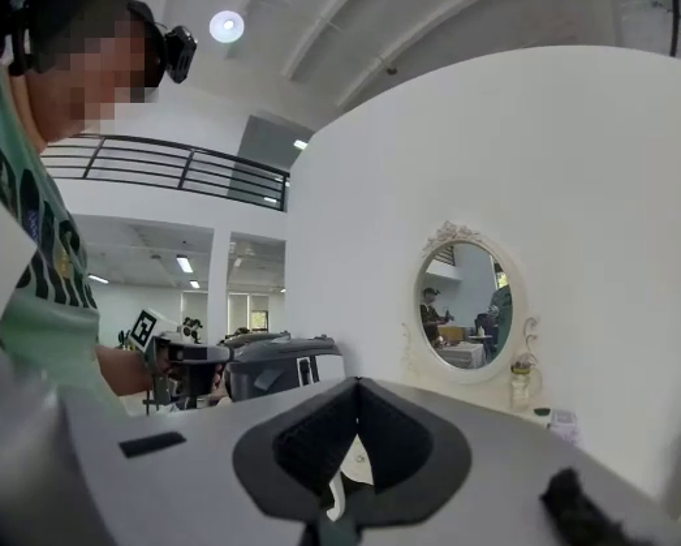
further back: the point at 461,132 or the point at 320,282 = point at 320,282
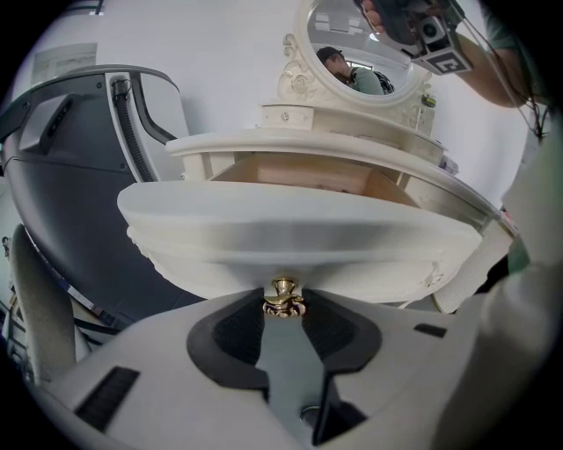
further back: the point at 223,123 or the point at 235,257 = point at 223,123
